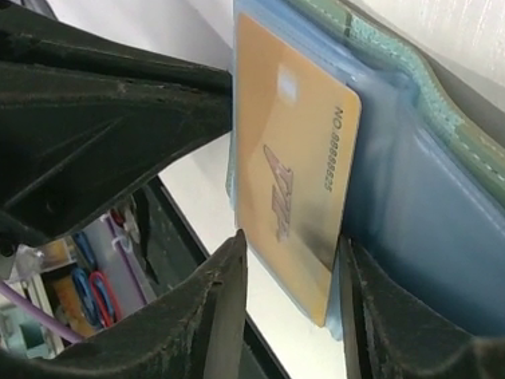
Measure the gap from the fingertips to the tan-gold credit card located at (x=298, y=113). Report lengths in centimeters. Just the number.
3.9
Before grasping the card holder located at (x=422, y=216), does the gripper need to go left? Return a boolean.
false
